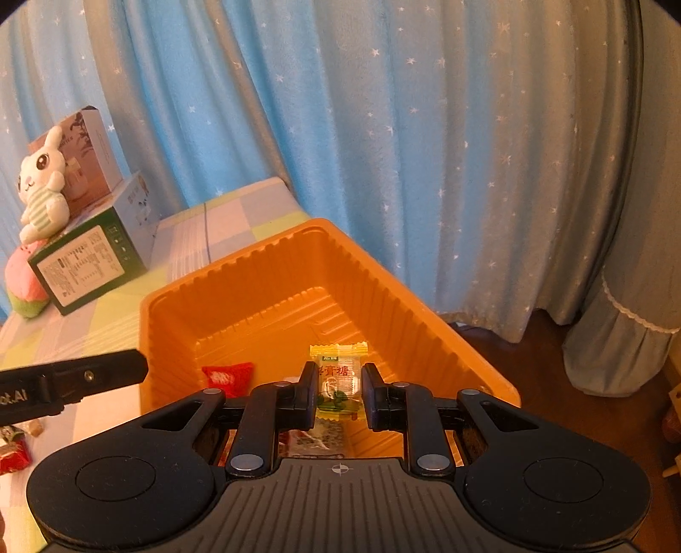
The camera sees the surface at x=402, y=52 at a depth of 54.5 centimetres.
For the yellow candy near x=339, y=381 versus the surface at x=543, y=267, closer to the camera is the yellow candy near x=339, y=381.
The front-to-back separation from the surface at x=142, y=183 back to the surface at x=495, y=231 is 32.5 centimetres.
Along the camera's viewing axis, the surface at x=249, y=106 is 54.9 centimetres out.
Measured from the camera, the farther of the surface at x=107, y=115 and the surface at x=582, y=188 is the surface at x=582, y=188.
